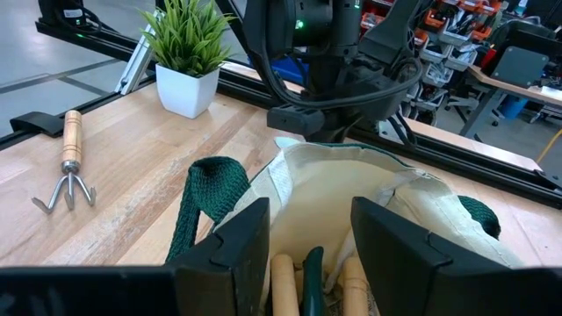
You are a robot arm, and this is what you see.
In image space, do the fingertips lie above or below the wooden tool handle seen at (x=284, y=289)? In the photo, the fingertips are above the wooden tool handle seen at (x=284, y=289).
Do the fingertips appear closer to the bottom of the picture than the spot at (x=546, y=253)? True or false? False.
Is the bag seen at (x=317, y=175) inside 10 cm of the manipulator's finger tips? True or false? true
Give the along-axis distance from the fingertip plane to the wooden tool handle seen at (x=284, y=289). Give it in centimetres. 5.3 cm or so.
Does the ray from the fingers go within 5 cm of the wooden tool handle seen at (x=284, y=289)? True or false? false
